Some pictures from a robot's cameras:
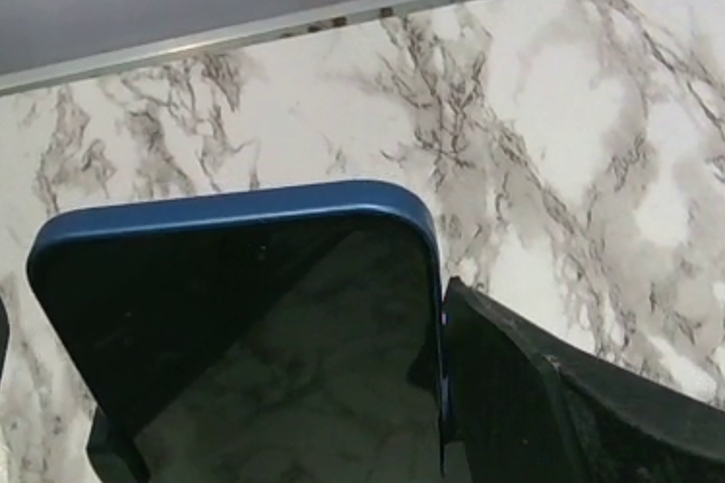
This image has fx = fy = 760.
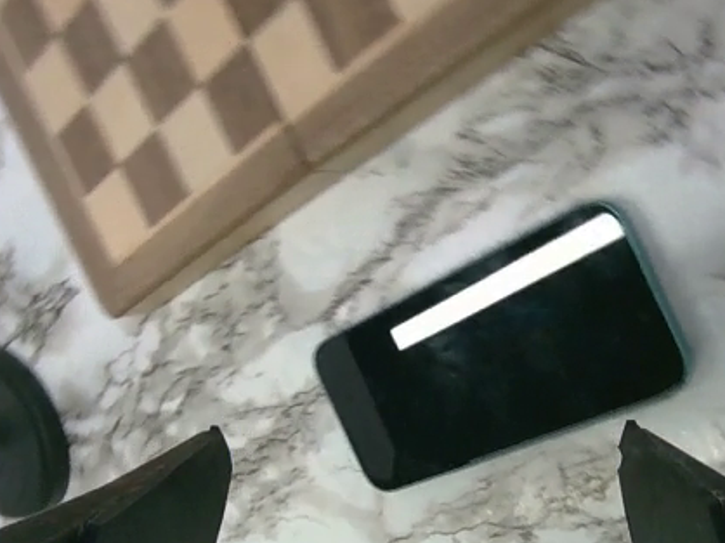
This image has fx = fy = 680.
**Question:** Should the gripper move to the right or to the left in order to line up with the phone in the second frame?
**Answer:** right

